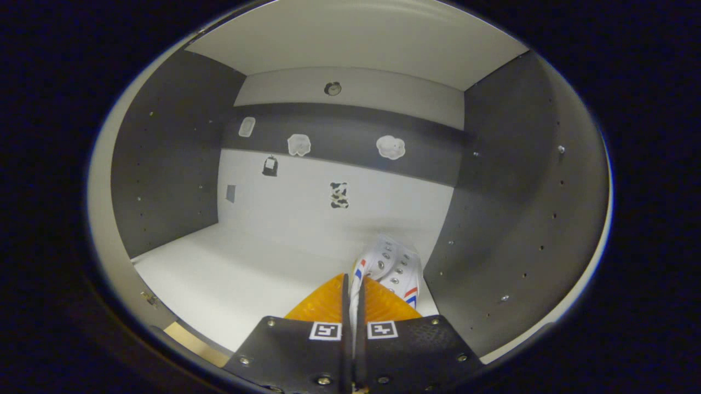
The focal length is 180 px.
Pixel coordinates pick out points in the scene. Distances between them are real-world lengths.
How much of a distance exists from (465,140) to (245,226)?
1.533ft

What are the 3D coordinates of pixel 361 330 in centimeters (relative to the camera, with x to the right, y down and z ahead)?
(0.5, 7.4, 6.6)

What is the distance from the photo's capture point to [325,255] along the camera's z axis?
1.055 ft

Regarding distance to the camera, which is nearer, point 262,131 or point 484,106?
point 484,106

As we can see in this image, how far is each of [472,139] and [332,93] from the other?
10.11 inches

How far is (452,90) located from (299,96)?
29.0 cm

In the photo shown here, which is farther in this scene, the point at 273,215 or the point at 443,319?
the point at 273,215

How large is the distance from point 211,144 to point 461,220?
49.1cm

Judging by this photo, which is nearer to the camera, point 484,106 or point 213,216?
point 484,106

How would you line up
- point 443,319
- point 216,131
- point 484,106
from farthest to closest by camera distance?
point 216,131 > point 484,106 > point 443,319

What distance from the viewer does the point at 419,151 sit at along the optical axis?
266mm

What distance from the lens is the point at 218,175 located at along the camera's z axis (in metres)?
0.295

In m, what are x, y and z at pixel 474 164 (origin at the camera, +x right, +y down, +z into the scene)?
(0.188, -0.063, 0.215)

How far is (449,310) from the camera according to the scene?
180mm

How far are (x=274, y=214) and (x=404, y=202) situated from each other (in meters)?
0.239

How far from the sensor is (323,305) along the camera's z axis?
92 mm

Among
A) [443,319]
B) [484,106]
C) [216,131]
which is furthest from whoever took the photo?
[216,131]

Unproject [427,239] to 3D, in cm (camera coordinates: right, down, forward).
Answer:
(14.2, 8.1, 29.8)

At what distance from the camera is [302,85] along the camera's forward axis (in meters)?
0.253

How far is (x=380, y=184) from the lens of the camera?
284 mm

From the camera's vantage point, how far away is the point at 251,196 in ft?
0.995

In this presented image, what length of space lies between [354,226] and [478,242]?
203 millimetres

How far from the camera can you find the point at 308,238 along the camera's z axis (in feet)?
1.039
